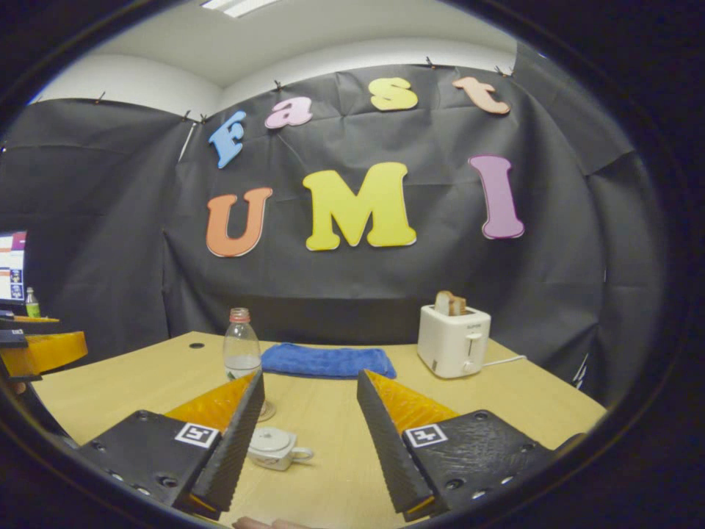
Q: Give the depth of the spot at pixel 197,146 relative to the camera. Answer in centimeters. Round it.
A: 95 centimeters
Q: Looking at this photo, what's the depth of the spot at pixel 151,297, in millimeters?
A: 781 millimeters
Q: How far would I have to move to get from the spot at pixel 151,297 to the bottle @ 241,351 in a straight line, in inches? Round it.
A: 35 inches
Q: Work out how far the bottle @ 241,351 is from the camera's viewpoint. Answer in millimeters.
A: 298 millimeters
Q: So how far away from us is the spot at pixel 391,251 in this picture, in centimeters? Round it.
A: 70 centimeters
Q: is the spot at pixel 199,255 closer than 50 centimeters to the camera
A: No
